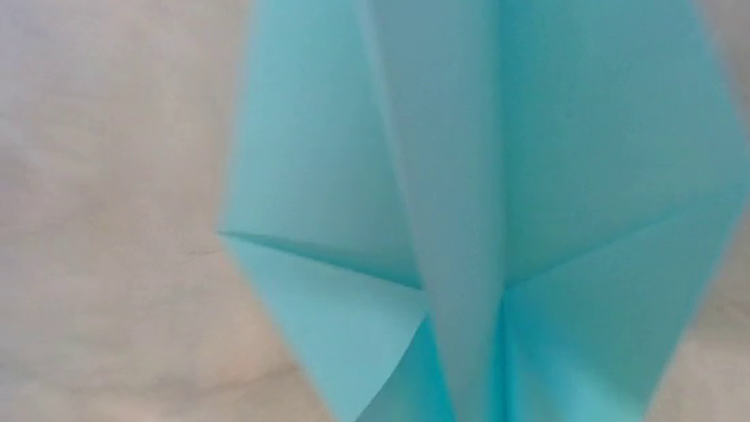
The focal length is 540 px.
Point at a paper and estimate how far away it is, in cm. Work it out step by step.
Pixel: (492, 176)
Edges: (251, 278), (708, 278)
Size in pixels = 708 - 251 = 457 px
True size: about 11.4 cm
Depth = focal length * true size / size in pixels = 540 * 11.4 / 457 = 13.5 cm
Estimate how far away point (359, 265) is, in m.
0.138
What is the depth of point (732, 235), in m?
0.116
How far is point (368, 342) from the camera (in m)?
0.141
